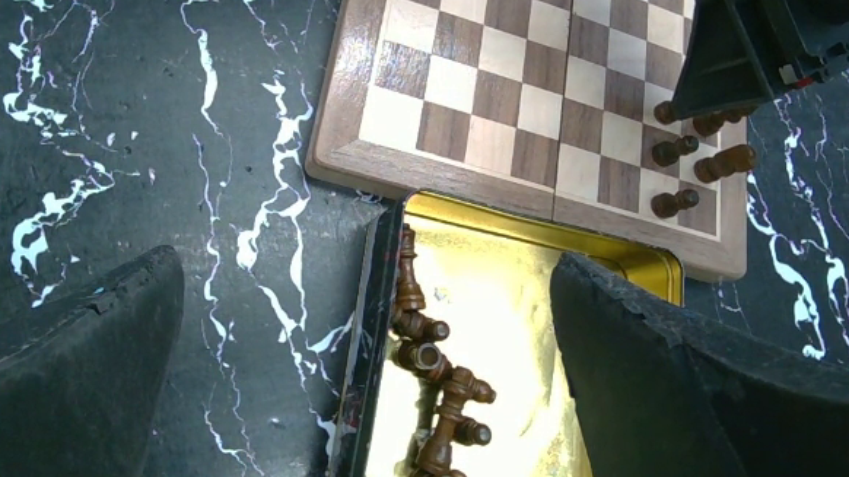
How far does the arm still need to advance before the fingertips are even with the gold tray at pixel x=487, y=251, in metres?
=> 0.127 m
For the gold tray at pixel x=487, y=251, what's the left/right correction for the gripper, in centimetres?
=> Right: 6.8 cm
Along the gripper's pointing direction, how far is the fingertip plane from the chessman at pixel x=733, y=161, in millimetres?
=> 175 mm
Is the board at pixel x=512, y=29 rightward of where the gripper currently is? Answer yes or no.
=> Yes
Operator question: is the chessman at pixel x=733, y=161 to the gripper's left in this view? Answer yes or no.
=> No
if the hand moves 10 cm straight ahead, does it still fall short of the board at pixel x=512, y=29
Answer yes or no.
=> Yes
